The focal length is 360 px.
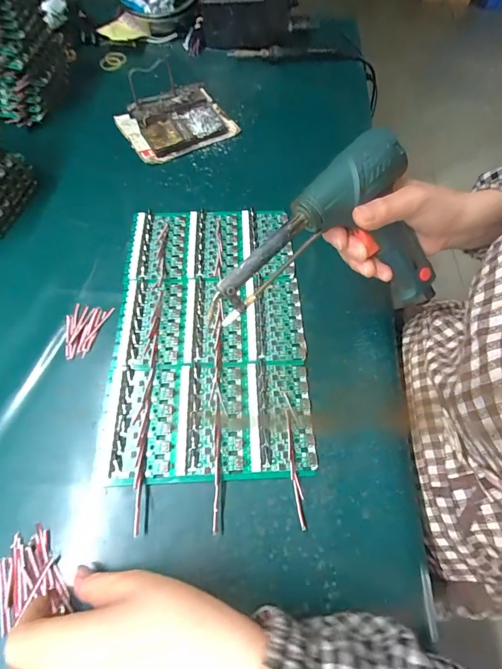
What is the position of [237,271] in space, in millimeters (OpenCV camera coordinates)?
(-9, -45, 252)

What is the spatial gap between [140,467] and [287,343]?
17.6 centimetres

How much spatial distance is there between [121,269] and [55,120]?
1.010 feet

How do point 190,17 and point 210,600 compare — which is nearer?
point 210,600

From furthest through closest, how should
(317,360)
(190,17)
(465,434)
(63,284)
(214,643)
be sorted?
(190,17)
(63,284)
(317,360)
(465,434)
(214,643)

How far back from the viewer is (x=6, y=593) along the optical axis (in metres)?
0.272

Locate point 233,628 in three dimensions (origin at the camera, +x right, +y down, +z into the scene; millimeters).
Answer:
(-10, 163, 206)

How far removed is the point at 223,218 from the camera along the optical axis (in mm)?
440

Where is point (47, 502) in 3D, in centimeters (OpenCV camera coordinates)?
(-16.5, 13.6, 29.9)

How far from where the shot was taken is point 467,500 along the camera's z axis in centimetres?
32.0

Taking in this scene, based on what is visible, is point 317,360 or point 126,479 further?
point 317,360

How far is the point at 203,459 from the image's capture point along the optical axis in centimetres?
31.4

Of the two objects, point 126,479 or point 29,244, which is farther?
point 29,244

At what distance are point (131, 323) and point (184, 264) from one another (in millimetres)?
90

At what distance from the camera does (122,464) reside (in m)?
0.310

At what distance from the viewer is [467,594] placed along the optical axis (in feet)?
1.114

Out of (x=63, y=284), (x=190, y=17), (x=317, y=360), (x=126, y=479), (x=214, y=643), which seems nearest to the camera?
(x=214, y=643)

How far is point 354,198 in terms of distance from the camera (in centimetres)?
25.6

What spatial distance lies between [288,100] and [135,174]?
11.14 inches

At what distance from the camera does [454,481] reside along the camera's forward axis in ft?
1.079

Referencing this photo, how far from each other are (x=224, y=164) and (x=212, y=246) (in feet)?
0.503

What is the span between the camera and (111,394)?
1.111 feet

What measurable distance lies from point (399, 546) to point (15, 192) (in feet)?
1.821
